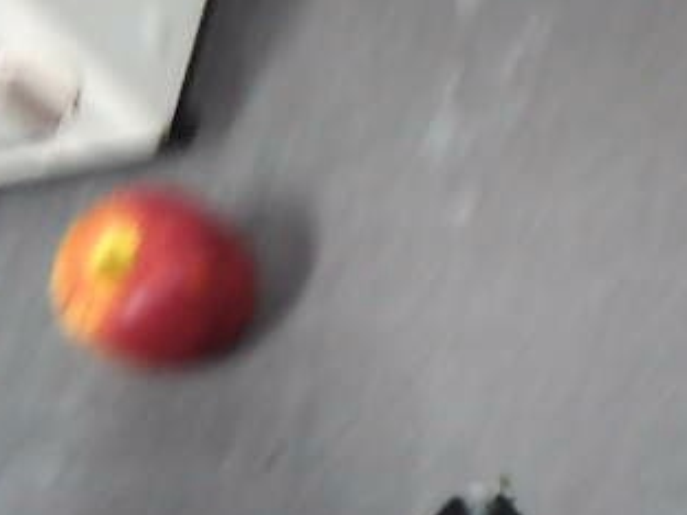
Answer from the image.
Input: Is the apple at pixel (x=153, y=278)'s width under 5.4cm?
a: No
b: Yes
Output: a
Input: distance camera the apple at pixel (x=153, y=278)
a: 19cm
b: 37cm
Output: b
